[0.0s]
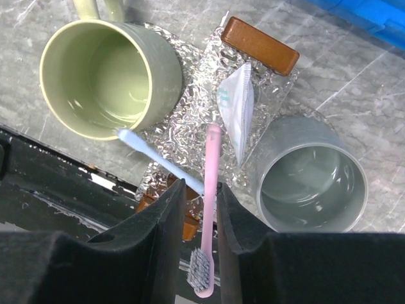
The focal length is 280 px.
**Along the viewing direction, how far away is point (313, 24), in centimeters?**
26.5 cm

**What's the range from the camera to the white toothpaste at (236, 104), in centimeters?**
13.7 cm

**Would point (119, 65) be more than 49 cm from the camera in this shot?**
no

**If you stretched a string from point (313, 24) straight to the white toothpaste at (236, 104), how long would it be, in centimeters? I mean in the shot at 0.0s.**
18.6 cm

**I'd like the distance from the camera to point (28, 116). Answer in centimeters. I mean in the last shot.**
32.8 cm

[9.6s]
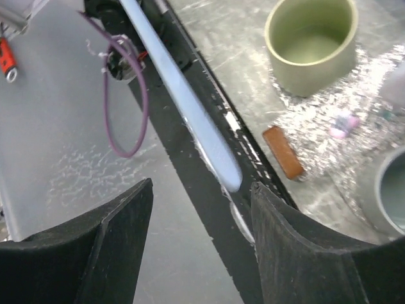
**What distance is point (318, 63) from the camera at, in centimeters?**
27.6 cm

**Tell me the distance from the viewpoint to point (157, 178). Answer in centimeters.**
43.7 cm

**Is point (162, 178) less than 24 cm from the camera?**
no

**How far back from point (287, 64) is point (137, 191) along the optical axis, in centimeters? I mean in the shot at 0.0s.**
5.9 cm

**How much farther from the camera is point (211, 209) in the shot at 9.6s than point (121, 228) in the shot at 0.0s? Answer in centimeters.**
30.9 cm

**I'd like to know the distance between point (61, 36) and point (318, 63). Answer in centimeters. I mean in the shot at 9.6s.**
52.8 cm

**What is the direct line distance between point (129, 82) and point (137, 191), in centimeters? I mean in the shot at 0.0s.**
11.9 cm

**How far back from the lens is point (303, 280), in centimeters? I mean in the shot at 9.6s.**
6.2 cm

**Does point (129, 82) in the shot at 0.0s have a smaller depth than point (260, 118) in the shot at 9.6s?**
yes

